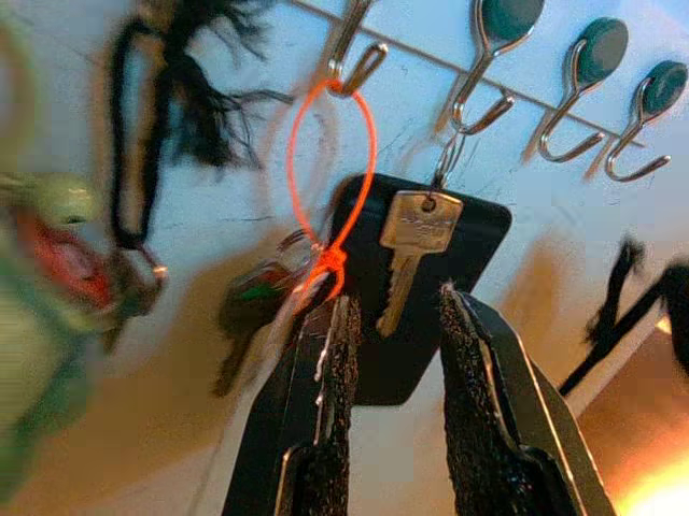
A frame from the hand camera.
<question>Depth reading at point 162,352 (cm)? Answer in JSON.</question>
<answer>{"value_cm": 13.4}</answer>
<question>How far apart are point 201,458 and point 397,196 in real space, point to point (cm)? Answer in JSON.</question>
<answer>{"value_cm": 13.0}</answer>
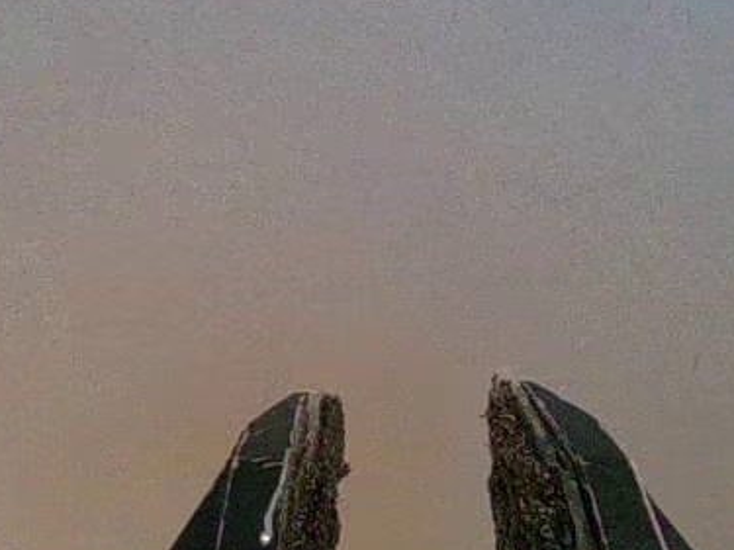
<question>Depth reading at point 670,263 (cm)? Answer in JSON.</question>
<answer>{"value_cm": 22.3}</answer>
<question>How far apart are point 572,412 and point 519,208 in real space, point to point (cm)? Answer in JSON.</question>
<answer>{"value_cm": 12.5}</answer>
